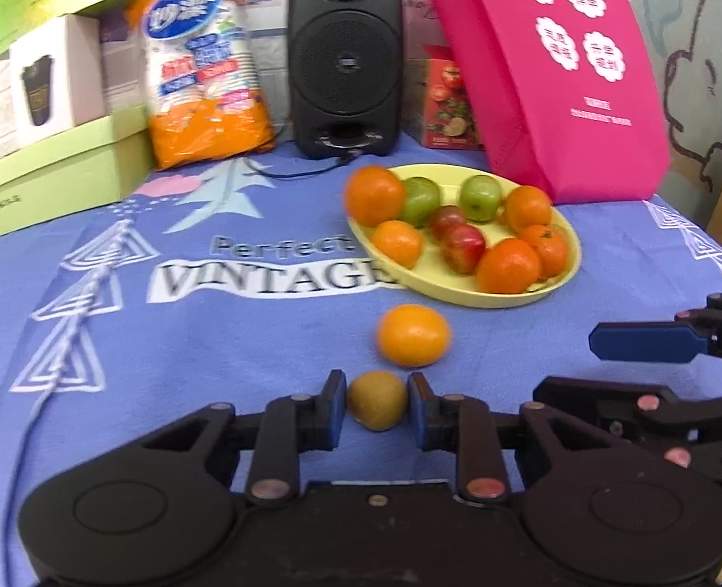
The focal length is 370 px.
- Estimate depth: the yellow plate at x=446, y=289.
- 21.3 centimetres
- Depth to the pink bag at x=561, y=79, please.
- 30.6 centimetres
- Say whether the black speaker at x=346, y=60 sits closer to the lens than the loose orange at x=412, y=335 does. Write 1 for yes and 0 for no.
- 0
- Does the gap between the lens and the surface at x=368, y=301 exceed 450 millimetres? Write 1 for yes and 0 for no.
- 0
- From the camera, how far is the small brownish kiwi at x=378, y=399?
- 14.2 centimetres
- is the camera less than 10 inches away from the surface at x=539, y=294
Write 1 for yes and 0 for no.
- 1
